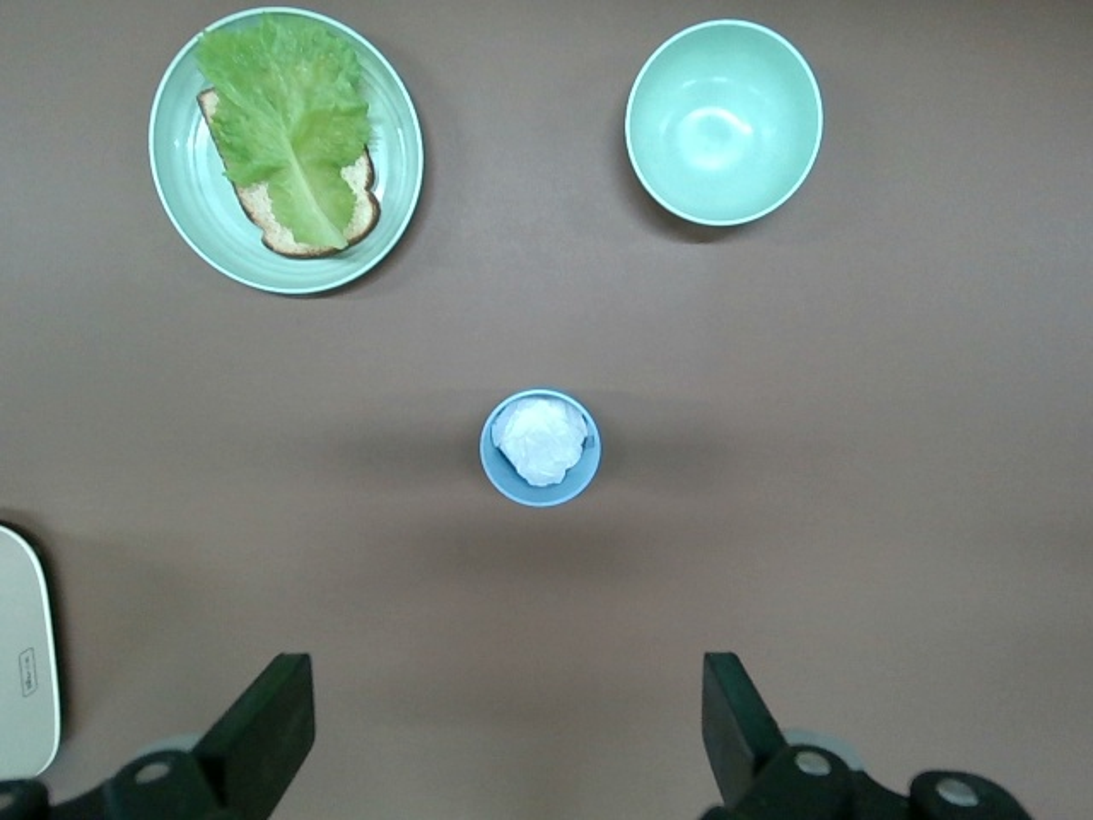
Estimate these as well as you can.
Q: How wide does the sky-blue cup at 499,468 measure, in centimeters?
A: about 9.0 centimeters
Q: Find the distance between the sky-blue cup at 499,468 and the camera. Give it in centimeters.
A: about 49.6 centimeters
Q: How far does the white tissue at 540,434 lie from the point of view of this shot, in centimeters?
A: about 49.1 centimeters
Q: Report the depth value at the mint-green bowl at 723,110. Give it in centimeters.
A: about 49.1 centimeters
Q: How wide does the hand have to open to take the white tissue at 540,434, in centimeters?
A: about 6.4 centimeters
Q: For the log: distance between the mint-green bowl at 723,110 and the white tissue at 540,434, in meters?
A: about 0.278 meters
